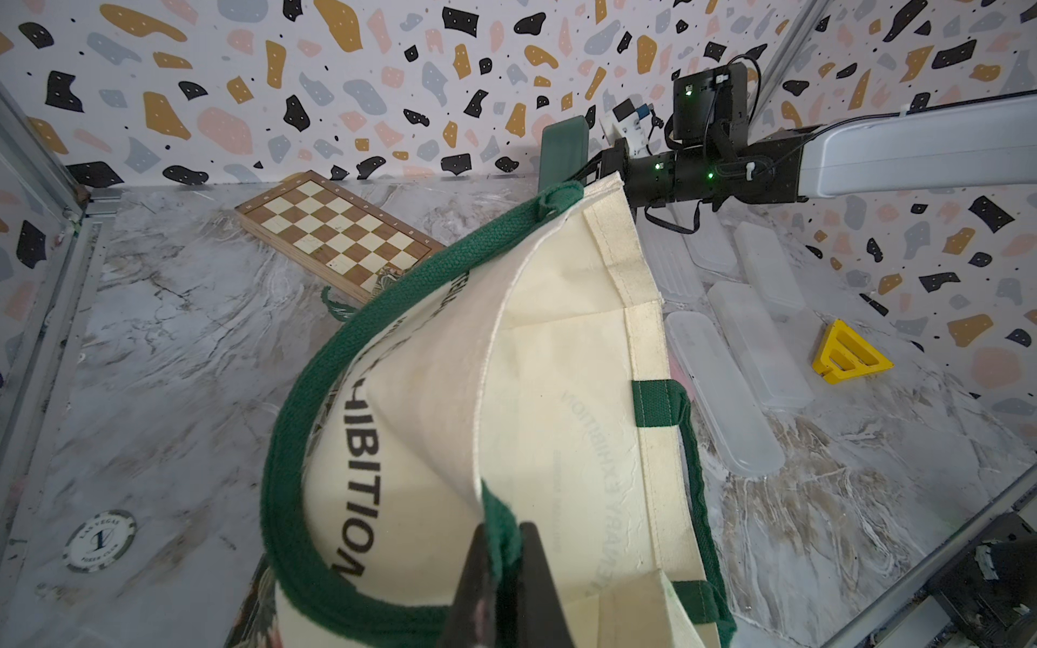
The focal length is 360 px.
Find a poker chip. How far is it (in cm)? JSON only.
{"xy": [100, 539], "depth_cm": 27.2}
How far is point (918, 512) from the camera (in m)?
0.436
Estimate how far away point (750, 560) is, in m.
0.365
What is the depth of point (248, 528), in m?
0.295
